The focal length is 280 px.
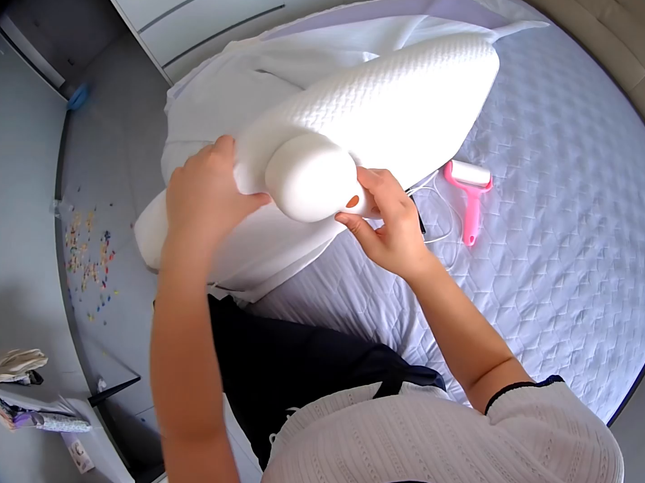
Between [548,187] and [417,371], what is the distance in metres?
0.618

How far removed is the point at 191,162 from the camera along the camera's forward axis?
244 millimetres

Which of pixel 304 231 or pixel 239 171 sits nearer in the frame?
pixel 239 171

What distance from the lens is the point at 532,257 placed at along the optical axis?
0.519 meters

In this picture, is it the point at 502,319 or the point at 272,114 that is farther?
the point at 502,319

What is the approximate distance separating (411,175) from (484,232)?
20.7cm

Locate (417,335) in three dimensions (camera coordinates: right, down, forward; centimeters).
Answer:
(18.8, 18.8, 50.8)

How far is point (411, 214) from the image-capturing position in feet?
0.902

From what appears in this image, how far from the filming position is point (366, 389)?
1.166ft

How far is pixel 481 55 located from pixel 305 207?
0.320m

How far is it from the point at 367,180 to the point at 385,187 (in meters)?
0.019

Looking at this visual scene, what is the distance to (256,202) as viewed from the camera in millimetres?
297

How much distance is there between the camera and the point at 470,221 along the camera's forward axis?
1.748 ft

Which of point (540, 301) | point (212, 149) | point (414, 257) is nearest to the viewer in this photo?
point (212, 149)

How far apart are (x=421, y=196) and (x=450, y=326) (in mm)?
347

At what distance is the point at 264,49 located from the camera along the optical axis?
0.617 m

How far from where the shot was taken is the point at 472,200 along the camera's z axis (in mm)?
532

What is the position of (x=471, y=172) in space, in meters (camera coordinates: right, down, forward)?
(0.334, -0.162, 0.549)

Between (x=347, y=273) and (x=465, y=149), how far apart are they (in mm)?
431

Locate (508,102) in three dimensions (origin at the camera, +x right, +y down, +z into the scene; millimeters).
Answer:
(575, -457, 653)

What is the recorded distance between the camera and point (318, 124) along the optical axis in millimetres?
262

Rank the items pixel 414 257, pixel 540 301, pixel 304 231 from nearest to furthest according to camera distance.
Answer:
1. pixel 414 257
2. pixel 304 231
3. pixel 540 301
